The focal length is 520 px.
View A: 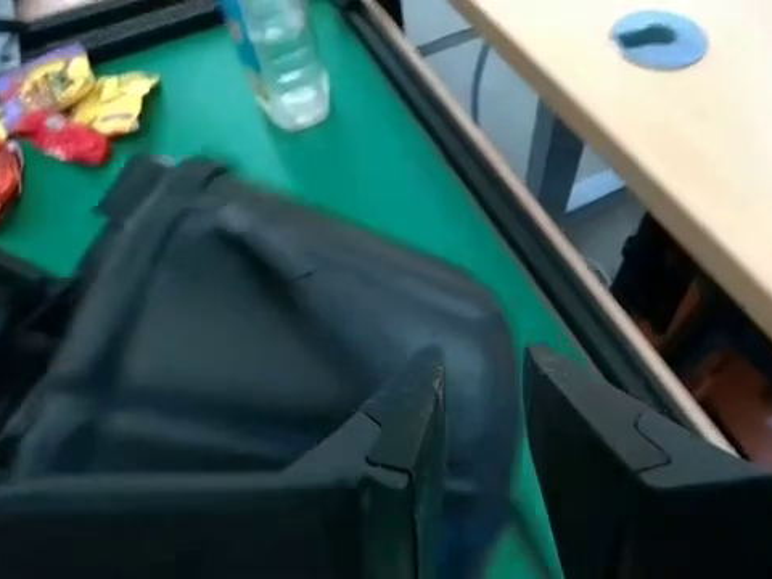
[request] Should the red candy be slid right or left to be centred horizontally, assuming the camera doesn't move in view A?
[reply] right
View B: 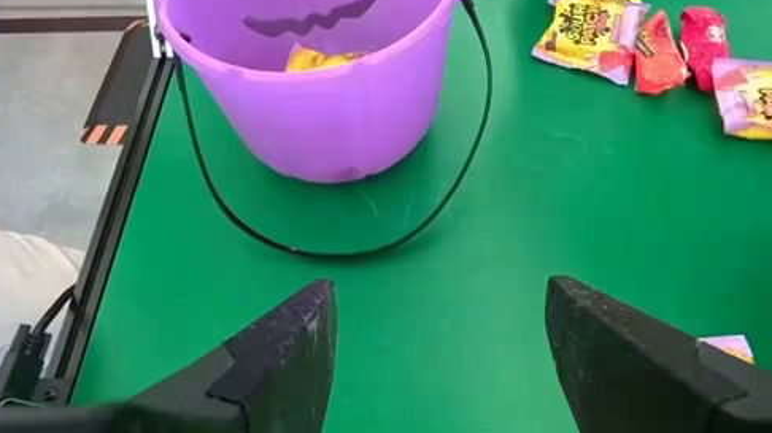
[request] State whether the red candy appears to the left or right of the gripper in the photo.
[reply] right
